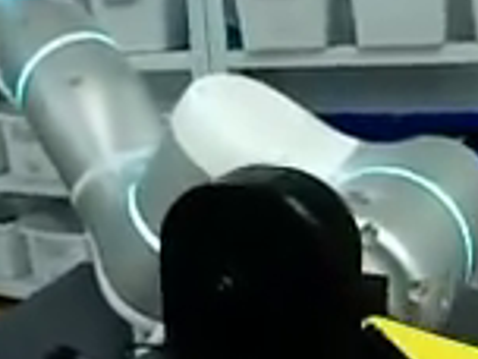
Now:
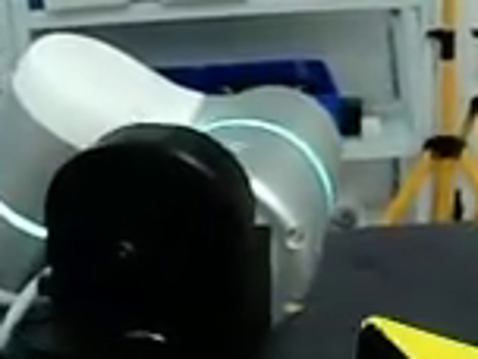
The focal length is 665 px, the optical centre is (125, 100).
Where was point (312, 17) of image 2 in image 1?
out of view
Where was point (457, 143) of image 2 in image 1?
out of view
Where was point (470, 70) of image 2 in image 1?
out of view
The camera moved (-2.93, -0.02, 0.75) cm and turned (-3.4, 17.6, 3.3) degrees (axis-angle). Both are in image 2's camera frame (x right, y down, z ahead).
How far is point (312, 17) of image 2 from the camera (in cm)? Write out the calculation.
Match in image 1: out of view, so can't triangulate
Depth by eye ≈ 214.2 cm
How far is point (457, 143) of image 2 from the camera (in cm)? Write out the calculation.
Match in image 1: out of view, so can't triangulate
Depth by eye ≈ 161.9 cm
